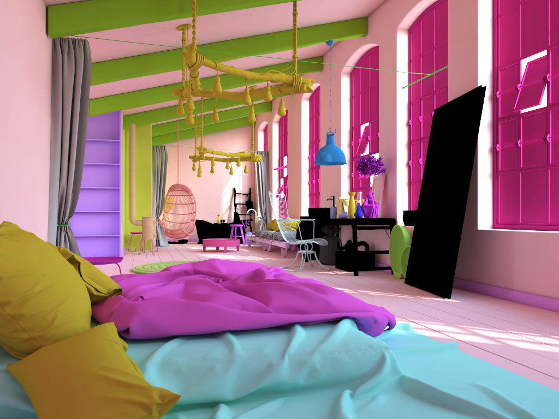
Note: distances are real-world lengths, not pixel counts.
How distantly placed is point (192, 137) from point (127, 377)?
1390cm

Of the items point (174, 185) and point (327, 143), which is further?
point (174, 185)

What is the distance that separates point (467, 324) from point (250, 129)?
12.8 metres

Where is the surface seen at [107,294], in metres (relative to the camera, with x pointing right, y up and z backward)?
(-1.06, -0.49, -3.00)

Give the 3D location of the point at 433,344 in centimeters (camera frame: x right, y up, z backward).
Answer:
(97, -81, -304)

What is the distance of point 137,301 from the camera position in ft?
8.04

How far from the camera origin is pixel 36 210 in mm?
4363

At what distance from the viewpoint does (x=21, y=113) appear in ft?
12.5

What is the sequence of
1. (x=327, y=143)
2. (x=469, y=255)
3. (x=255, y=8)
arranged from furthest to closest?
1. (x=327, y=143)
2. (x=255, y=8)
3. (x=469, y=255)

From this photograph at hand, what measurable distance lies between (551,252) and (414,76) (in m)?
3.56

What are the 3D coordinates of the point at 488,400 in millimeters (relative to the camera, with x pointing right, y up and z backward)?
(964, -858, -2236)

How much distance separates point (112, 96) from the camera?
8.78 metres

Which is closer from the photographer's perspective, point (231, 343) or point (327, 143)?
point (231, 343)

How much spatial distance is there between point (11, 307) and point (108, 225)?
801 cm

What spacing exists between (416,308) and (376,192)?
3.28 meters

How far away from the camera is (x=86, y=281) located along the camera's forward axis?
2.91 meters

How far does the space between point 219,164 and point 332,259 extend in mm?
8231

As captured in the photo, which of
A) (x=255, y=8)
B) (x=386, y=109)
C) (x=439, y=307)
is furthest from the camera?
(x=386, y=109)

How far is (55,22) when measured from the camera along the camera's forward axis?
481 centimetres

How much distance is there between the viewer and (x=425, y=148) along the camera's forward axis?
22.0 ft

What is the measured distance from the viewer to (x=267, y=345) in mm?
2398

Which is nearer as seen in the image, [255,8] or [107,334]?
[107,334]

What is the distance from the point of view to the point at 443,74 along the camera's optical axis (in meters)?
6.32
